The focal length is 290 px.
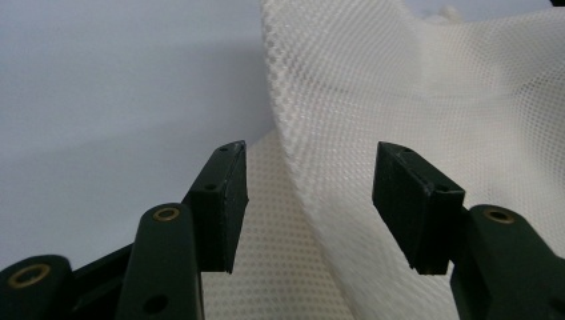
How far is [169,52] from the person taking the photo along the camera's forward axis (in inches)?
6.97

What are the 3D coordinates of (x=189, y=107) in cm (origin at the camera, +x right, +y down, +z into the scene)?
(-5.5, -3.1, 17.0)

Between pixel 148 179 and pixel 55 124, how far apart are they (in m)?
0.052

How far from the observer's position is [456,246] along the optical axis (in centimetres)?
7.4

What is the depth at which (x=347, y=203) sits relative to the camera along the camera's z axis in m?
0.137

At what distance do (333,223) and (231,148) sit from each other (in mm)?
55

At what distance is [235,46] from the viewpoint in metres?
0.196

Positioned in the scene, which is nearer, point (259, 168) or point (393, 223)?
point (393, 223)

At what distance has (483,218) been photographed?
69 millimetres

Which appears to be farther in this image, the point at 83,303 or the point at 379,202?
the point at 379,202

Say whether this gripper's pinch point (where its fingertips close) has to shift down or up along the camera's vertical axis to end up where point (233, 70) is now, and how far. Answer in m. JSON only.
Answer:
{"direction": "up", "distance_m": 0.067}

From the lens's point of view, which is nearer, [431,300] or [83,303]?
[83,303]

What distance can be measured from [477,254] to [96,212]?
0.150 m

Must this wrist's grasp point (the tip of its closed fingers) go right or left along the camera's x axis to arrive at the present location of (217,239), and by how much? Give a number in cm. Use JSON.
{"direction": "left", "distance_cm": 2.7}

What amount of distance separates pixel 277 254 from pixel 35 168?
0.391 feet

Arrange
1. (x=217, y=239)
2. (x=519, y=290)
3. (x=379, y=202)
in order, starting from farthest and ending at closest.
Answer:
(x=379, y=202) → (x=217, y=239) → (x=519, y=290)

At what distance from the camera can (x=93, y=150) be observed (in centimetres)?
14.5

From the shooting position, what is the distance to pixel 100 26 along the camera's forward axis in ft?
0.548

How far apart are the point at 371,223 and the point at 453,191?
0.066 meters

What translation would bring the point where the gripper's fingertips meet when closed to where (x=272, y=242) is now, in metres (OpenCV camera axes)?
(-0.014, 0.029, 0.017)

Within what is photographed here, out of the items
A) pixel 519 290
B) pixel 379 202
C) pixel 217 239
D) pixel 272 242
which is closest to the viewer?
pixel 519 290

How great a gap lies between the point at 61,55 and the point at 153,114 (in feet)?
0.185

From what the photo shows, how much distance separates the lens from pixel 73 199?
0.442ft

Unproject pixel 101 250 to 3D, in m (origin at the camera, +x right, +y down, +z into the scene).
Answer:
(-0.083, 0.041, 0.132)

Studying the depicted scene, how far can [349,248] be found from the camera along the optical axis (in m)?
0.118

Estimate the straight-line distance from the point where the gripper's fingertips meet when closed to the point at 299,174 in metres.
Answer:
0.012

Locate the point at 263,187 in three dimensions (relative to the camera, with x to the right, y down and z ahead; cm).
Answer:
(-1.0, 1.4, 14.5)
